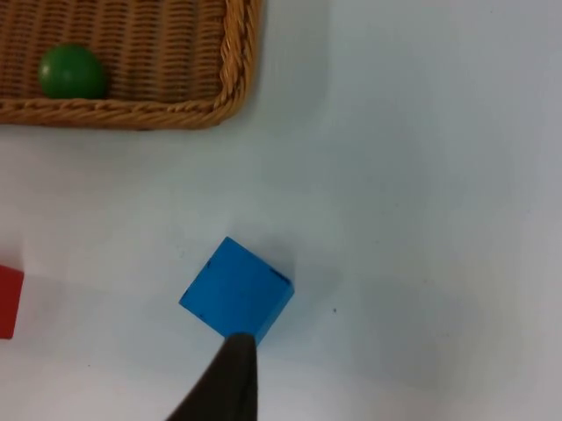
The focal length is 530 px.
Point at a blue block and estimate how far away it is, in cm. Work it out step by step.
Location: (237, 294)
Edge pixels: (214, 328), (263, 260)
Size in the image = sqrt((263 - 214)^2 + (328 - 260)^2) = 84 px
True size: about 5.0 cm
Distance from the camera = focal length * true size / size in the image = 530 * 5.0 / 84 = 31.5 cm
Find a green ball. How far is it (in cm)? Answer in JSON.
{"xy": [71, 72], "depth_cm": 36.4}
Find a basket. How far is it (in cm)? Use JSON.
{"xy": [178, 57], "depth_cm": 40.0}
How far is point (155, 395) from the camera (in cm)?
35.4
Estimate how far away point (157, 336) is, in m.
0.364
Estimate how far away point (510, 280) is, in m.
0.356
